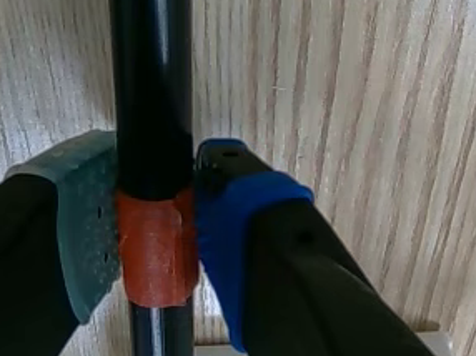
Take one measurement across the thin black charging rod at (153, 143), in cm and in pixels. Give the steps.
Actual span: about 1.1 cm
Endpoints: (116, 145), (191, 143)
Span in pixels = sqrt((191 - 116)^2 + (145 - 143)^2) = 75 px
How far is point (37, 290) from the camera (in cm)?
8.7
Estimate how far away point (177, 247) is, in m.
0.10
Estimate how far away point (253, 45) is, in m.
0.12
